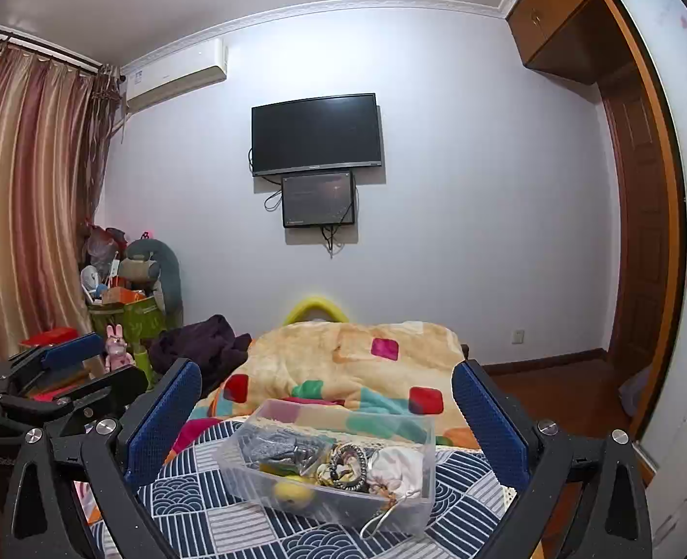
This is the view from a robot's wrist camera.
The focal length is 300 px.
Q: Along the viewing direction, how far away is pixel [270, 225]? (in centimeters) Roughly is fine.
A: 168
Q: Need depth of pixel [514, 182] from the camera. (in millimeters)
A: 1516
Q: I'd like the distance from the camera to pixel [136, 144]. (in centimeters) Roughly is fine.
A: 166
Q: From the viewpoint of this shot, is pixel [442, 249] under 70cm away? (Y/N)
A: N
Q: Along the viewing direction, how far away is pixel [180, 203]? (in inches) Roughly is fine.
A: 67
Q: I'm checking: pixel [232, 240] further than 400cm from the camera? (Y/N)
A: N
